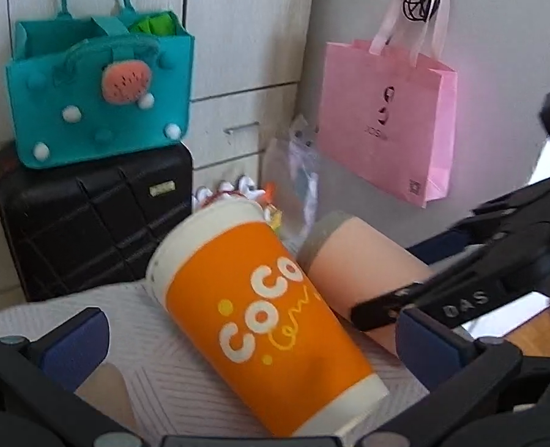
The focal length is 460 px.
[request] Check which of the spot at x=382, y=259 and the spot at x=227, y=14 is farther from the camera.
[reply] the spot at x=227, y=14
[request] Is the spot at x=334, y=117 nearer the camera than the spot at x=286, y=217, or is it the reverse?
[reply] the spot at x=334, y=117
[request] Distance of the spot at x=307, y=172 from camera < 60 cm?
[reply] no
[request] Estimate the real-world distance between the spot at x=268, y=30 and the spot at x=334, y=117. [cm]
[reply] 26.2 cm
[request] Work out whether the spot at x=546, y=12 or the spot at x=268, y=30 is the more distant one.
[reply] the spot at x=268, y=30
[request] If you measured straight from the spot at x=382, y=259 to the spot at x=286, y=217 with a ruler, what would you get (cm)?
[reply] 93.6 cm
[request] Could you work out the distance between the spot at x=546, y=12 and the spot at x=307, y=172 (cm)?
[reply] 69.1 cm
